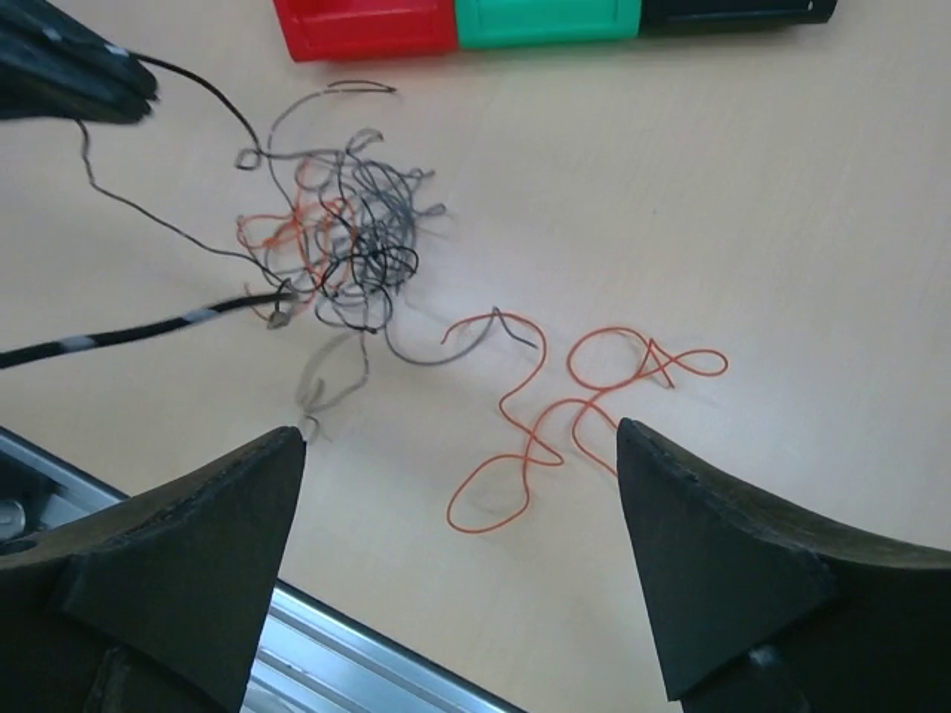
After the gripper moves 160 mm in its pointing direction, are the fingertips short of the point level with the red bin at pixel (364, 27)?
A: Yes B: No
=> A: Yes
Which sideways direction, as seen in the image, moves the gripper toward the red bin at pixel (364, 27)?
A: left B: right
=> A: left
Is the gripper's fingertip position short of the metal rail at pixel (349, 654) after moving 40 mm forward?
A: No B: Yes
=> A: No
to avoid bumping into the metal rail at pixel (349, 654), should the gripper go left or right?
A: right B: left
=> A: right
